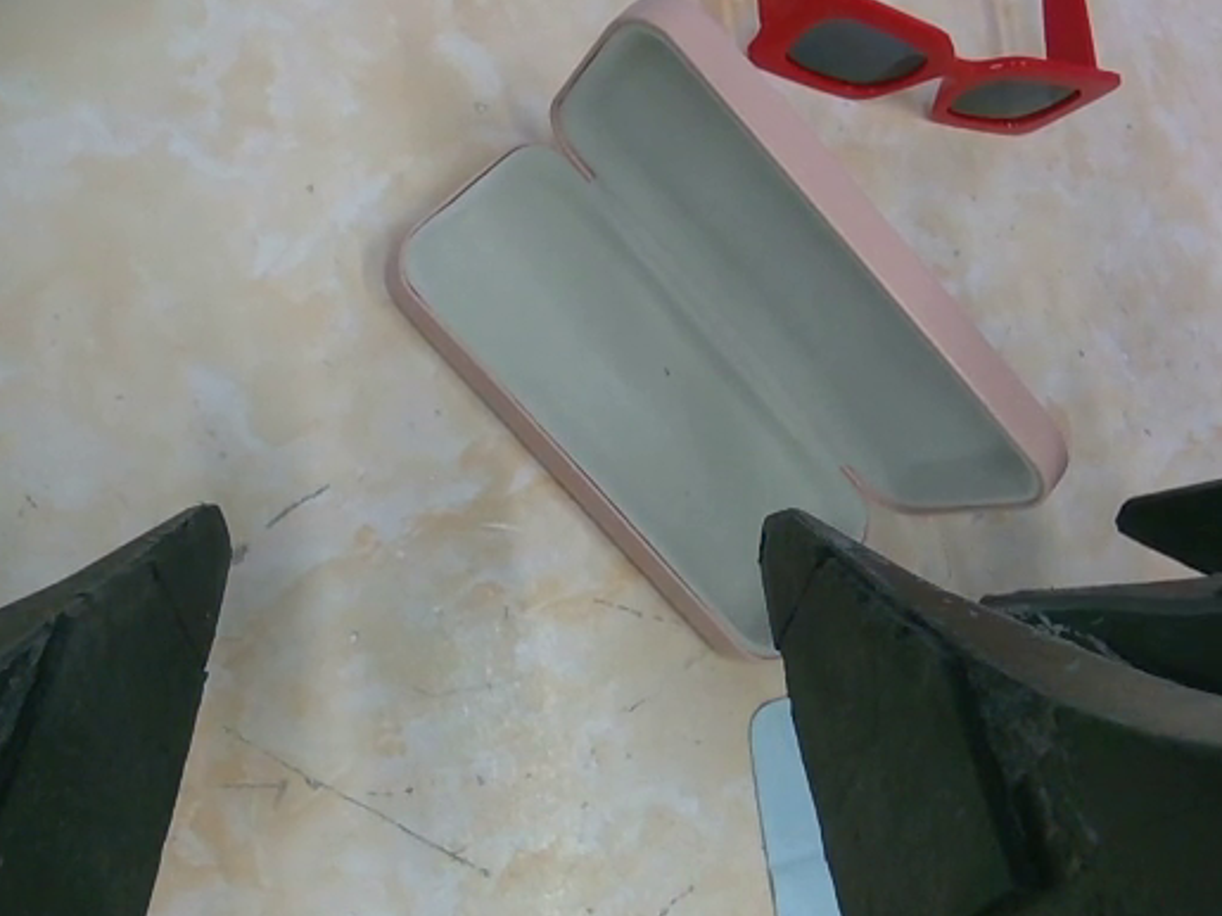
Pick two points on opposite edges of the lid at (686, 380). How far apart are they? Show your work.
Real size ≈ 10.8 cm
Endpoints: (565, 486), (878, 216)
Apparent size = √((878 − 565)² + (486 − 216)²) = 413 px
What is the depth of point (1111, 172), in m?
0.402
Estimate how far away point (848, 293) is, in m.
0.232
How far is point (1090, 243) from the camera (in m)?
0.384
